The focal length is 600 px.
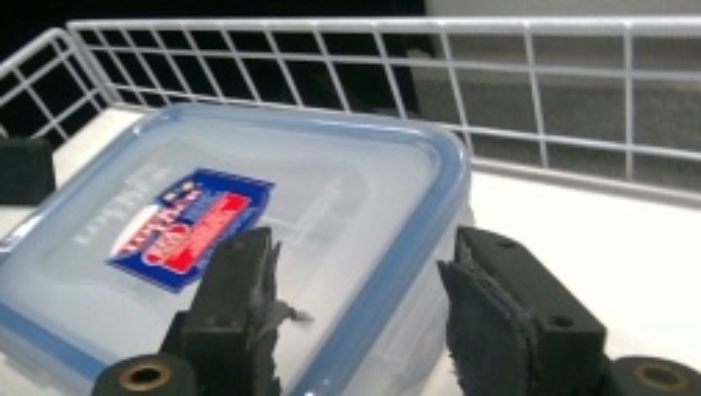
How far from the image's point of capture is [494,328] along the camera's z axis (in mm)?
84

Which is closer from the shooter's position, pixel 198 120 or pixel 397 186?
pixel 397 186

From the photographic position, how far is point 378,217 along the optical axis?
0.14 meters

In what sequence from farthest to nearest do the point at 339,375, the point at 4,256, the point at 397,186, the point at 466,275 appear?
the point at 4,256
the point at 397,186
the point at 339,375
the point at 466,275

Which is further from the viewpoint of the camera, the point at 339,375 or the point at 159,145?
the point at 159,145

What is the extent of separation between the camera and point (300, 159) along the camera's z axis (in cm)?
16.0

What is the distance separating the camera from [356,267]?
0.13 m

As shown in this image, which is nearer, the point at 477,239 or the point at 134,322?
the point at 477,239

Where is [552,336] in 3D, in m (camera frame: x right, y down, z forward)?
(0.024, 0.017, 0.073)

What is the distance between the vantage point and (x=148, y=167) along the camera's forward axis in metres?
0.18

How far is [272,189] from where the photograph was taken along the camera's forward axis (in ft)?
0.51

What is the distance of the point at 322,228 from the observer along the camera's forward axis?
13.8 cm

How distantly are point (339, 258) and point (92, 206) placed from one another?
8.3cm

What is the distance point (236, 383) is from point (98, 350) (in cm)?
7.1

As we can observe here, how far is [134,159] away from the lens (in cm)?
18.3

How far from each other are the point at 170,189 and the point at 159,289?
0.04 metres

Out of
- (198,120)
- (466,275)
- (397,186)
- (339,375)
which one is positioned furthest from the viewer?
(198,120)

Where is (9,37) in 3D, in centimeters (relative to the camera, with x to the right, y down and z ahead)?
(-56.6, -26.6, 98.2)

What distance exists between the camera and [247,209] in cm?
15.0

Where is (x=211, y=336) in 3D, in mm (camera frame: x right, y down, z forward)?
(-17, 17, 71)

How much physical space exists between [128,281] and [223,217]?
2.8 cm

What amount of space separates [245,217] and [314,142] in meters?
0.03
